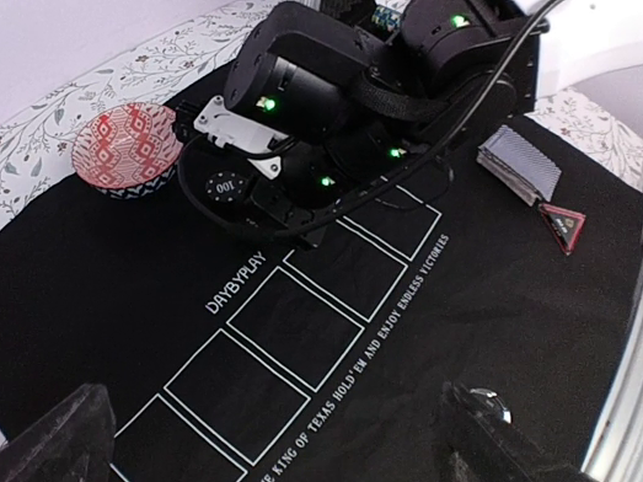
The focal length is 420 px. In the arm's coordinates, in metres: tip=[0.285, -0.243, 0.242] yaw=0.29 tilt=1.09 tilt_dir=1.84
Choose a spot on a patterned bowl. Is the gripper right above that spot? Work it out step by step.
Patterned bowl: at (124, 151)
Going straight down, the gripper lands at: (262, 452)
Gap right in the image ≈ -0.153 m
Gap up in the image ≈ 0.290 m
Image right, in the arm's axes = (cos(yaw), sin(yaw)) = (cos(0.29), sin(0.29)) = (0.958, 0.286)
Image up, in the arm's axes = (-sin(yaw), cos(yaw)) = (-0.286, 0.958)
Move = gap right * image right + gap up * image up = -0.153 * (0.958, 0.286) + 0.290 * (-0.286, 0.958) = (-0.230, 0.234) m
Goal = tip + move = (0.285, -0.243) + (-0.230, 0.234) = (0.055, -0.009) m
Length of the move = sqrt((-0.230)^2 + 0.234^2) = 0.328 m
Lined up (within 0.02 m)? 0.328 >= 0.02, so no
